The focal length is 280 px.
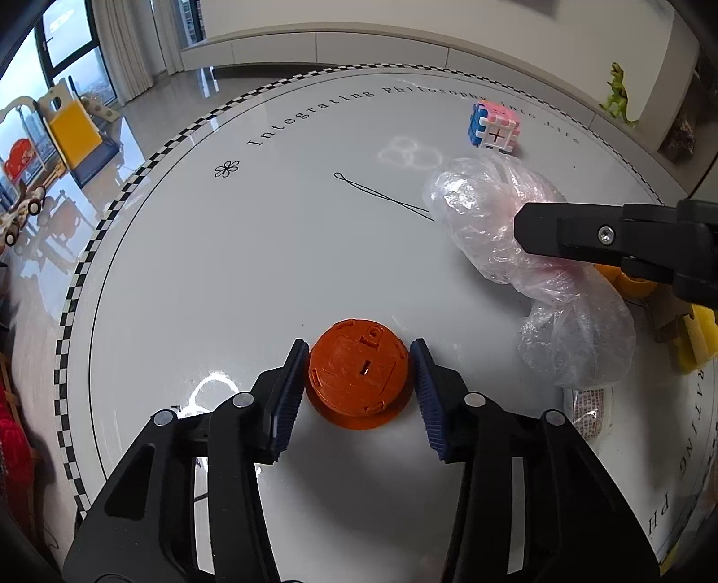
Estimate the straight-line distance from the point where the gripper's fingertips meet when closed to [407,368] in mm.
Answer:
33

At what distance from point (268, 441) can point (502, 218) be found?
112 millimetres

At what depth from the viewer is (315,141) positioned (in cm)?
21.8

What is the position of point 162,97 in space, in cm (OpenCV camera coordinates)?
(-168.5, -160.8, 146.6)

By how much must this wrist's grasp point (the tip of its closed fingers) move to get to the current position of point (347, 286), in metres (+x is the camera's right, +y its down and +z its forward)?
(-0.007, -0.035, 0.018)

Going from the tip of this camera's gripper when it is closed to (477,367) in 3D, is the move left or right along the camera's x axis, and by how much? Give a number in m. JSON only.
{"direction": "right", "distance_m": 0.059}

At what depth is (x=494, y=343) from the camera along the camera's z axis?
13.4 centimetres

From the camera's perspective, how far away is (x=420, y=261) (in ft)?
0.518

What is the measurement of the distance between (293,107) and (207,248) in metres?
0.201

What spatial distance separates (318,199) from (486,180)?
11.5 cm

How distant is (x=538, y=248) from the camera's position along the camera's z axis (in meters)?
0.081

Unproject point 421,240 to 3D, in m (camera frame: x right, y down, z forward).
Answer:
(0.037, -0.028, 0.166)

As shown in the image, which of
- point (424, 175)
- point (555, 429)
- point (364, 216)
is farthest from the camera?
point (424, 175)

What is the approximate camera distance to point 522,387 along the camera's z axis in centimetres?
12.2

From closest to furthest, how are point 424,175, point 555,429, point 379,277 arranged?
point 555,429 → point 379,277 → point 424,175

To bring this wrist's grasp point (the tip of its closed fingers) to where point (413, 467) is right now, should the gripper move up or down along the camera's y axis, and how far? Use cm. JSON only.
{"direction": "down", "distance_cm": 4.6}

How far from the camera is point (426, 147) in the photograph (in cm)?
21.8

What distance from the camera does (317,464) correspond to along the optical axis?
104 millimetres

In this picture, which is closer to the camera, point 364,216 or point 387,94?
point 364,216

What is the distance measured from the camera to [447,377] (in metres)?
0.089

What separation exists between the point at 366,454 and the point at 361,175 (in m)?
0.180

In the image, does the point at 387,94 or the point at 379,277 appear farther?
the point at 387,94

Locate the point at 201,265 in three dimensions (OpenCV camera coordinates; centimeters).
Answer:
(-10.0, -1.3, 15.3)

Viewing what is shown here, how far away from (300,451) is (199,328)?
0.084 m

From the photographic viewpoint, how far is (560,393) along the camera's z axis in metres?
0.118

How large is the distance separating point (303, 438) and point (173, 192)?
0.215 meters

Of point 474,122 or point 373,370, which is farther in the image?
point 474,122
